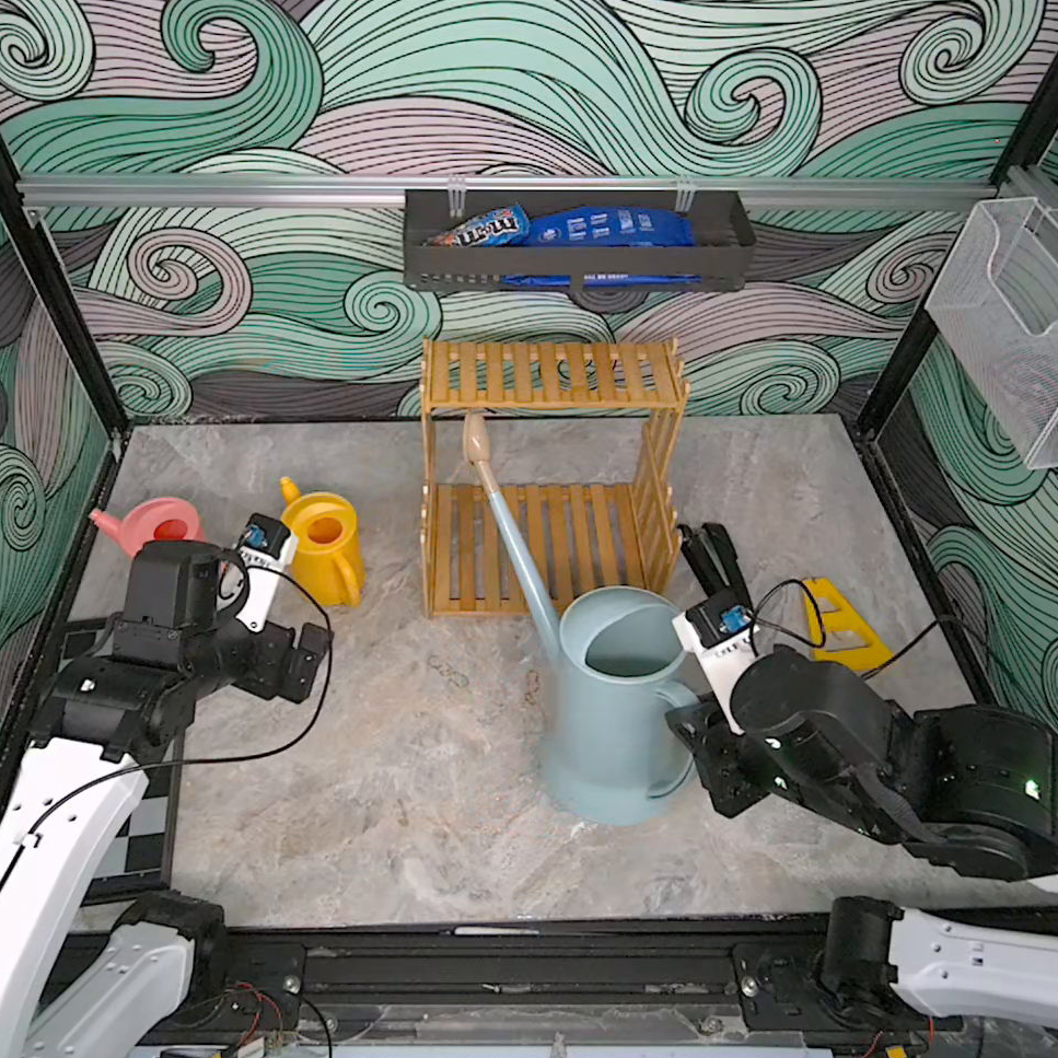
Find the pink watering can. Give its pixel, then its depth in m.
(161, 518), 0.969 m
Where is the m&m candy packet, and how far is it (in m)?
(509, 227), 0.932 m
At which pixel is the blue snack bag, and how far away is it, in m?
(611, 224), 0.934 m
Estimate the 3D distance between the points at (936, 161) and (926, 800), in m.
0.825
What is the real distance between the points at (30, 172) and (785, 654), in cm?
98.7
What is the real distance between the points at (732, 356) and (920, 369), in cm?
26.5
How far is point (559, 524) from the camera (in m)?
1.094
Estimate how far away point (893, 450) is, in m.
1.228
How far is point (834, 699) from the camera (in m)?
0.434
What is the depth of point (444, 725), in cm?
92.1
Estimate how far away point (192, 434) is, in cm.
122.6
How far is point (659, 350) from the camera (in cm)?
92.3
